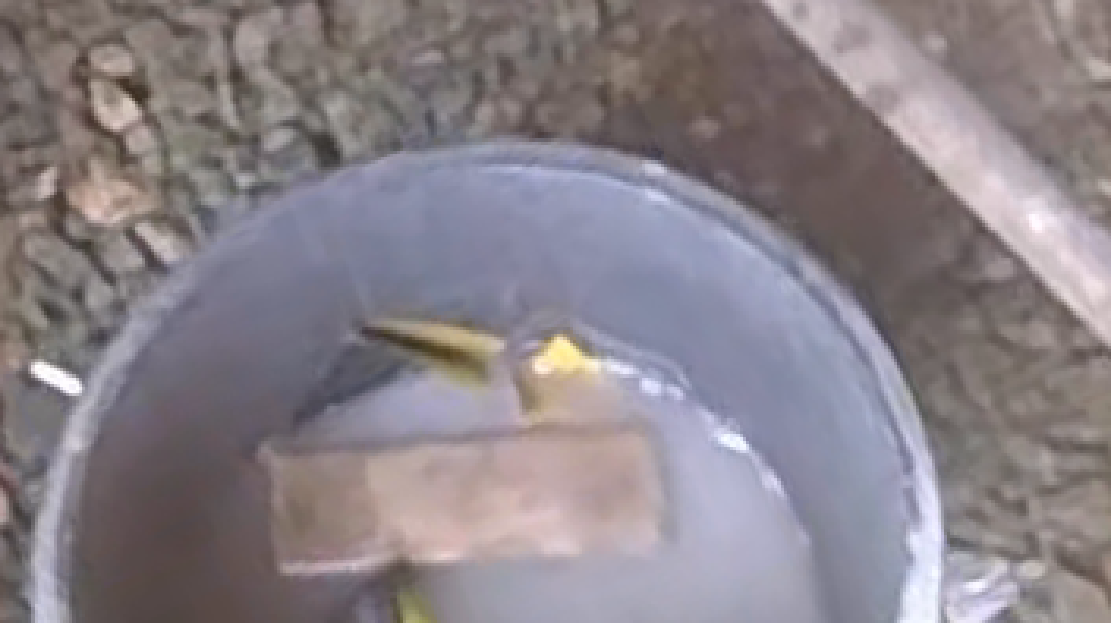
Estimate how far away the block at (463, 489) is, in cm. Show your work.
Edges: (267, 512), (665, 487)
True size: about 14.3 cm
Size in pixels = sqrt((665 - 267)^2 + (512 - 487)^2) = 399 px
Focal length: about 2320 px
Depth = focal length * true size / size in pixels = 2320 * 14.3 / 399 = 83.1 cm
